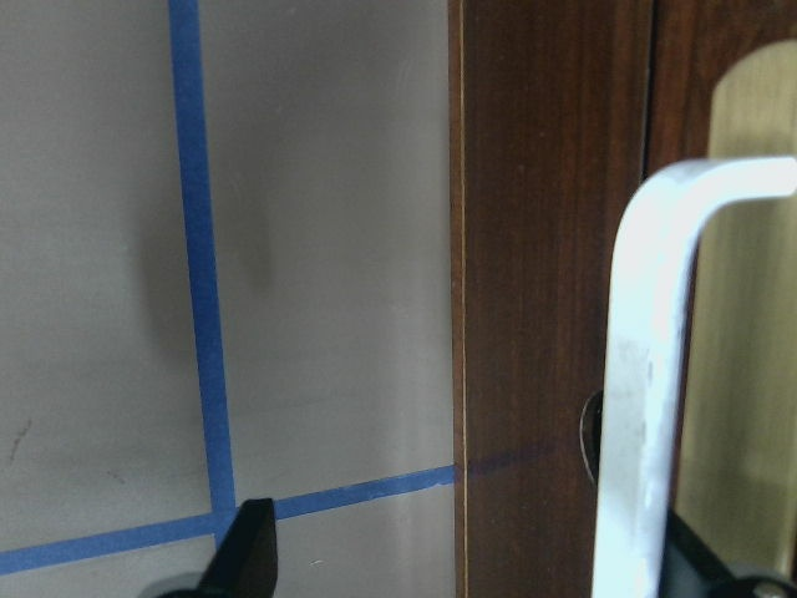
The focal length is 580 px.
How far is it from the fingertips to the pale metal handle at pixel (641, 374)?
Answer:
0.073 metres
